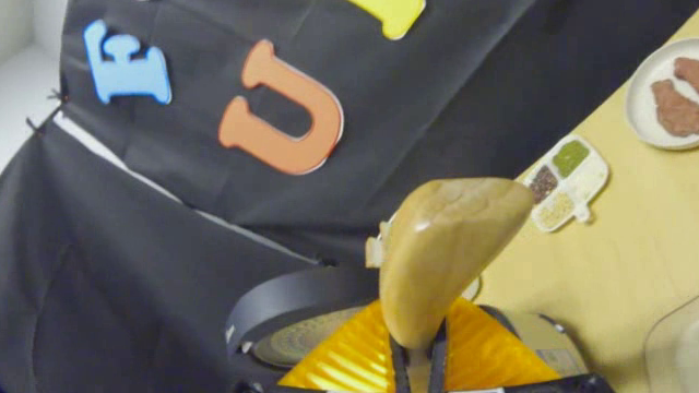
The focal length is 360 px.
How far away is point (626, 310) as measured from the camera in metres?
0.32

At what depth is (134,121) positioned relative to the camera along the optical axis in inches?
34.69

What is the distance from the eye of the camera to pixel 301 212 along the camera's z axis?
0.95 m

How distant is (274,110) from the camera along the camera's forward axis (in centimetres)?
77.9

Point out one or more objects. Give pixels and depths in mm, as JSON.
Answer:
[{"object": "spoon", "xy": [445, 252], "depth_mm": 88}]

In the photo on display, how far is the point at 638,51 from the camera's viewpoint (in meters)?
0.47

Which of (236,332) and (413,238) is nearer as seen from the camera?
(413,238)

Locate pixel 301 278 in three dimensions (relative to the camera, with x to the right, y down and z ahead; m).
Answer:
(-0.038, 0.072, 0.262)

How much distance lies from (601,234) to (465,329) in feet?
1.48

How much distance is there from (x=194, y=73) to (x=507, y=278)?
860 millimetres

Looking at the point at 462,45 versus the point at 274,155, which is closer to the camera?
the point at 462,45

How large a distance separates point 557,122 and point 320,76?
528mm

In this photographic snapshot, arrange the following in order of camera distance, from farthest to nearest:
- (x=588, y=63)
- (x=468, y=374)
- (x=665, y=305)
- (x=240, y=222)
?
1. (x=240, y=222)
2. (x=588, y=63)
3. (x=665, y=305)
4. (x=468, y=374)

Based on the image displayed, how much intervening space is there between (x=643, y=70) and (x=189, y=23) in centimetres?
94.5

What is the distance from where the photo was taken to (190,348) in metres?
0.97

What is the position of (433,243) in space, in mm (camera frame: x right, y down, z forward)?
(21, 14, 87)

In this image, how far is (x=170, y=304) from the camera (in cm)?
100.5

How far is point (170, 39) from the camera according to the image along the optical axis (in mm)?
699
